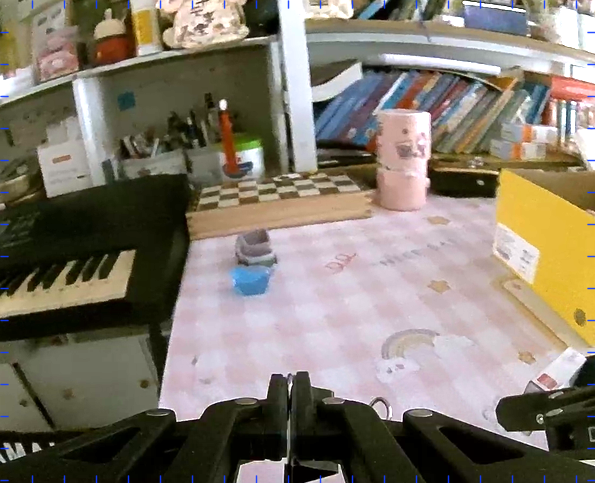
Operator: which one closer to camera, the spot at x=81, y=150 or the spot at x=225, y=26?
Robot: spot at x=225, y=26
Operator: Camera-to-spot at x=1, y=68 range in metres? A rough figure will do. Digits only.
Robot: 0.74
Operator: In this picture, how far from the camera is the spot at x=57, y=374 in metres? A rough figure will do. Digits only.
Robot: 0.91
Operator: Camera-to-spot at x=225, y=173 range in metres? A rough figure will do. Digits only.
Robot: 0.78
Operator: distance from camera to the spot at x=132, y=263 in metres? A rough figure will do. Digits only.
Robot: 0.50
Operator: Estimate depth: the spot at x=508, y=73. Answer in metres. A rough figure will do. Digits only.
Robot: 0.85
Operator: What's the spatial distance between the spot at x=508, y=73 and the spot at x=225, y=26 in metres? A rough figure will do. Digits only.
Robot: 0.68
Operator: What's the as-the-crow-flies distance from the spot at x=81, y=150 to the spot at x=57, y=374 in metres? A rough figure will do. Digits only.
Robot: 0.60
